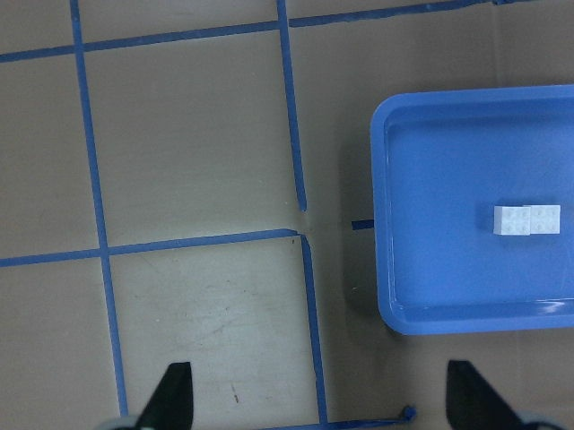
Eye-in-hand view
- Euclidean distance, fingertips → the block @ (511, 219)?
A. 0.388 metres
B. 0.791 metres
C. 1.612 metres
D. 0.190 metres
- A. 0.388 metres
